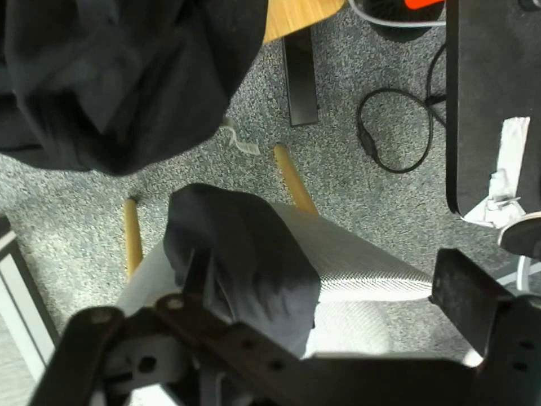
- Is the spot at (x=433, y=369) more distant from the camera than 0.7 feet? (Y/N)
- N
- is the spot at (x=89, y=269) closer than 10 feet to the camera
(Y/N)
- Y
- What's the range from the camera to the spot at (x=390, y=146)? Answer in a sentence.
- Judging by eye, the spot at (x=390, y=146) is 4.2 feet from the camera.
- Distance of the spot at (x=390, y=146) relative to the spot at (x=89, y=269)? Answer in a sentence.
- The Euclidean distance from the spot at (x=89, y=269) to the spot at (x=390, y=146) measures 3.2 feet.
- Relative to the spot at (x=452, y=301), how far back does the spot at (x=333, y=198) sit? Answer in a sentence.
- Relative to the spot at (x=452, y=301), the spot at (x=333, y=198) is further back by 3.8 feet.
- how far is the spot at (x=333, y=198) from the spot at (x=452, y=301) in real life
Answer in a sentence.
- From the spot at (x=452, y=301) to the spot at (x=333, y=198) it is 3.8 feet.
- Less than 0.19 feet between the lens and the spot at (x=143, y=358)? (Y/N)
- N
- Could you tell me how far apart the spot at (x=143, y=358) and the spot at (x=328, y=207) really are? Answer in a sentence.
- The spot at (x=328, y=207) lies at a distance from the spot at (x=143, y=358) of about 4.0 feet.
